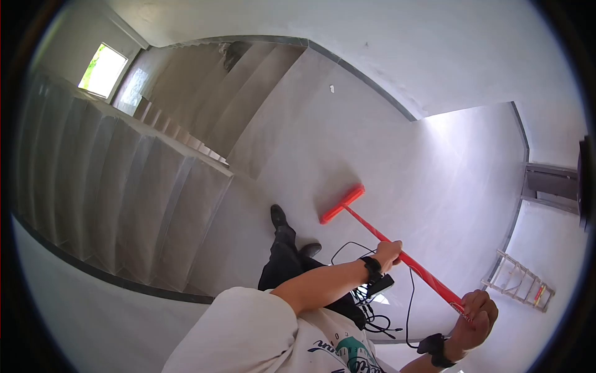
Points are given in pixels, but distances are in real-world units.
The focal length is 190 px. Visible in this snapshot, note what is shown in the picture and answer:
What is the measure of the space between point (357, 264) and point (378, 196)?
3.655 feet

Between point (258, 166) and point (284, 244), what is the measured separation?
61.4 centimetres

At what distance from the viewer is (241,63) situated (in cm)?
125.3

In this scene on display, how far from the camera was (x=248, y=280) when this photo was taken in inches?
53.14

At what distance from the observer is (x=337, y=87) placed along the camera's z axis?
122.1 centimetres

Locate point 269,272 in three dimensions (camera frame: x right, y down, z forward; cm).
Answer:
(-11.5, 30.3, 61.4)

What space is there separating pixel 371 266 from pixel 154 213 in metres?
1.131

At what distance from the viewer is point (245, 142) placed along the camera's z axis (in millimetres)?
1211

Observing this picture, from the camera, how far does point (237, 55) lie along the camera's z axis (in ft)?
4.699

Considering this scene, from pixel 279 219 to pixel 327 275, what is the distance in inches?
35.94

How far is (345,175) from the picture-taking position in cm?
127.8

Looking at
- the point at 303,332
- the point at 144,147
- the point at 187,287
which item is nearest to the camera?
the point at 303,332

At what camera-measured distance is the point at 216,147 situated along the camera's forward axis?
1357 mm

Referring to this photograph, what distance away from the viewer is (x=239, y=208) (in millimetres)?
1254

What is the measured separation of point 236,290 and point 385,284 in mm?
325

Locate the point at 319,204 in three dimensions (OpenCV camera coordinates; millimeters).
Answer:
(115, 127, 1266)

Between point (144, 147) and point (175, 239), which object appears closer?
point (144, 147)

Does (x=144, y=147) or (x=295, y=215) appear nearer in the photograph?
(x=144, y=147)

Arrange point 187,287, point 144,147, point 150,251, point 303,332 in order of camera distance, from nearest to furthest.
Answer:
point 303,332 → point 144,147 → point 150,251 → point 187,287

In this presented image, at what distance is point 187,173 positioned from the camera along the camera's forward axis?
97.5 centimetres

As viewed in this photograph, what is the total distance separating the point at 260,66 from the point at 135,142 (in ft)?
3.374

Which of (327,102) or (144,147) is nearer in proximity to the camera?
(144,147)

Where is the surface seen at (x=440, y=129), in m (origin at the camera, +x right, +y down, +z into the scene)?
(1.361, -0.548, 1.465)
